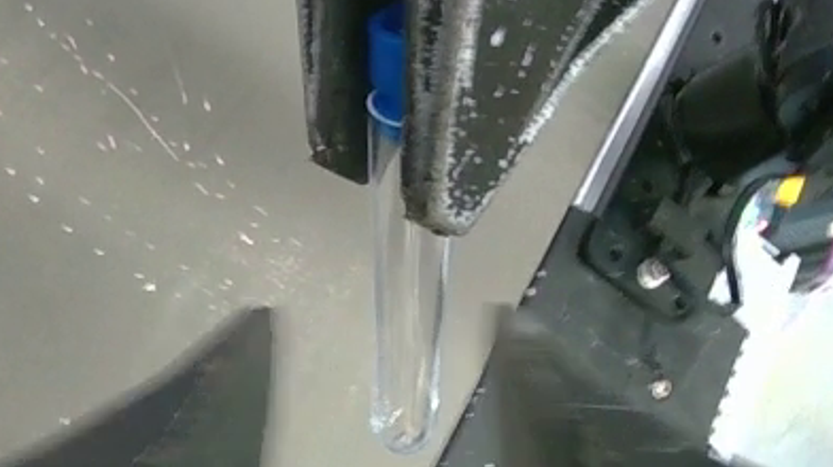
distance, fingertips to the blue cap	6.4 cm
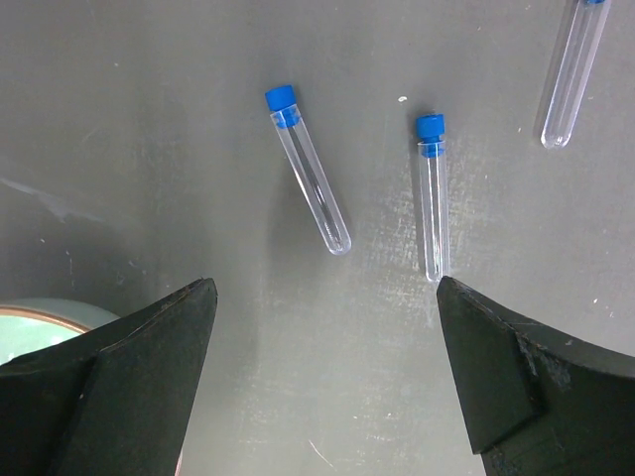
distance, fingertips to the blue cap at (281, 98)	8.5 cm
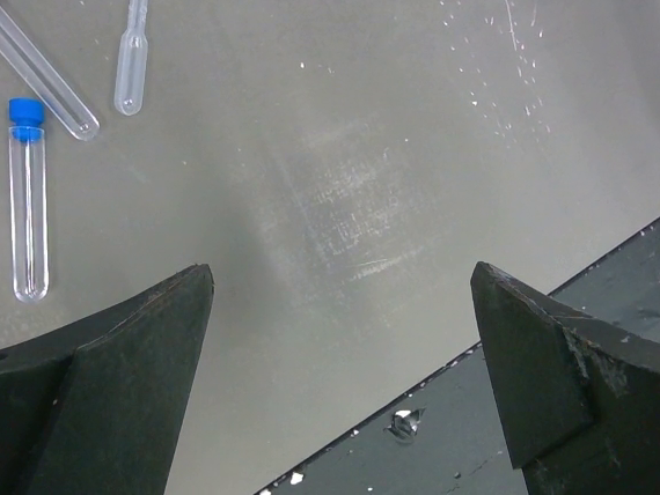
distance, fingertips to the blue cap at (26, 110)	15.7 cm
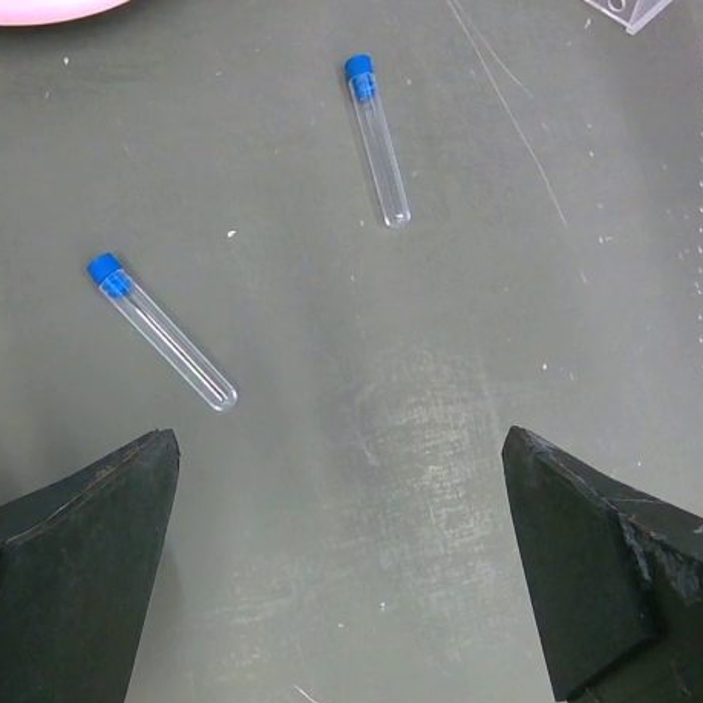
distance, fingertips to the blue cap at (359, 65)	21.6 cm
